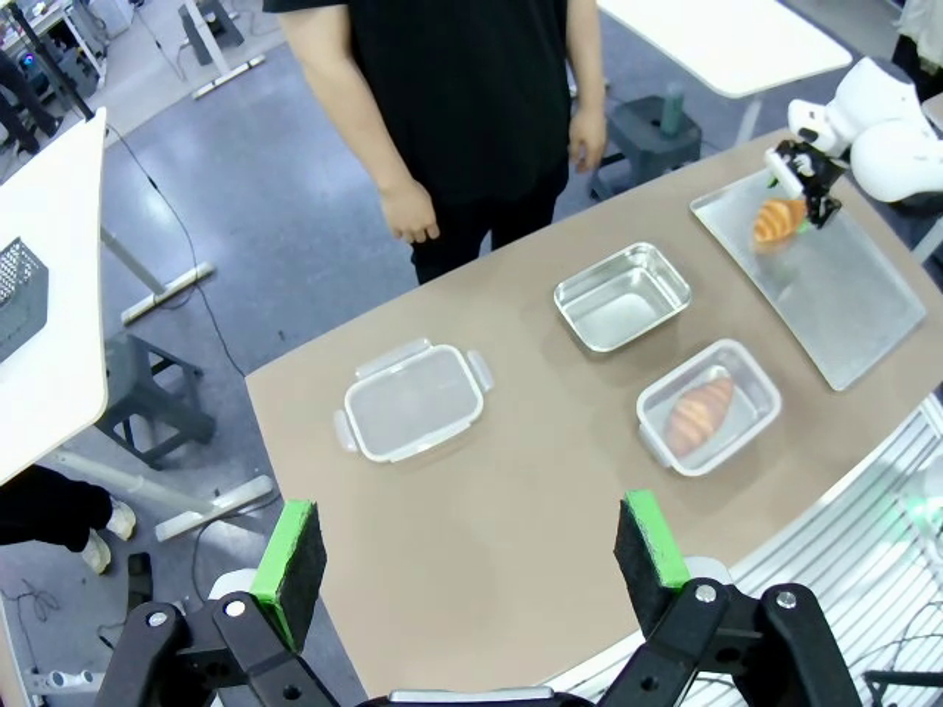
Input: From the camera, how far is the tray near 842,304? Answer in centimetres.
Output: It's roughly 75.2 centimetres from the lens.
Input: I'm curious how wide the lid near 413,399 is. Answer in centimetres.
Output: It measures about 21.0 centimetres.
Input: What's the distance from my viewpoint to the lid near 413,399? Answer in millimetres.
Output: Close to 760 millimetres.
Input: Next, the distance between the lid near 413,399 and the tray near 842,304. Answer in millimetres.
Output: Around 729 millimetres, point to point.
